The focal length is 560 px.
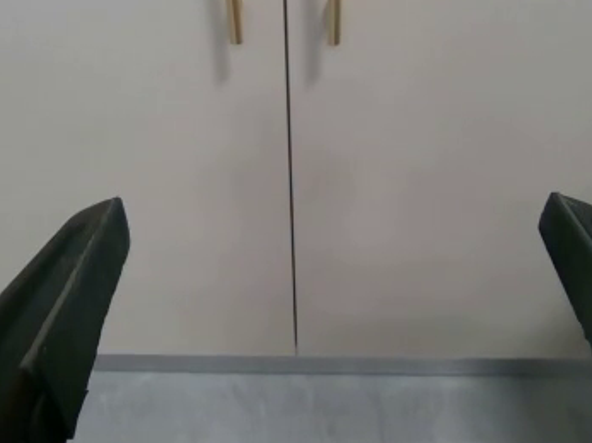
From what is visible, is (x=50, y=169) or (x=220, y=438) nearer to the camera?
(x=50, y=169)

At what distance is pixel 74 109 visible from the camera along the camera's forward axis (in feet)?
1.80

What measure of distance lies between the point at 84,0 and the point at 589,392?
0.87m

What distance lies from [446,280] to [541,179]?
171 millimetres

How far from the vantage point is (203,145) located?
574 mm

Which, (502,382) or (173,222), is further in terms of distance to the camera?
(502,382)

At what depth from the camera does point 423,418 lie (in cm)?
84.6

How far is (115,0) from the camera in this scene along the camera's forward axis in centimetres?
48.2

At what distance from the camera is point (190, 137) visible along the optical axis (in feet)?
1.86

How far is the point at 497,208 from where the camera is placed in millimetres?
618

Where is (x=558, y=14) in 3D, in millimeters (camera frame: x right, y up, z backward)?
(225, 177, -484)

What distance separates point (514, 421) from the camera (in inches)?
32.95

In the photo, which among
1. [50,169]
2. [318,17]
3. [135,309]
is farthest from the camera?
[135,309]

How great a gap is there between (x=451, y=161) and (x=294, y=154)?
162 mm

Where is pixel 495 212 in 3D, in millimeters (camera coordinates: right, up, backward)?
(221, 10, -622)

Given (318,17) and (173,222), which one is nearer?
(318,17)

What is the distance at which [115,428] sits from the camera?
2.756 feet

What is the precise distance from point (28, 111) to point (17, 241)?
181mm

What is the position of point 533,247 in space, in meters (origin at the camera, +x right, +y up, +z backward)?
(0.275, -0.031, -0.650)

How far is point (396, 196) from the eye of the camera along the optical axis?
2.007ft

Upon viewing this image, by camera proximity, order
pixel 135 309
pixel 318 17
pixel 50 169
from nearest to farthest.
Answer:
pixel 318 17 → pixel 50 169 → pixel 135 309

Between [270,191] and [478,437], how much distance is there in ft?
1.67

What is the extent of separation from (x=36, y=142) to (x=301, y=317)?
1.255 ft
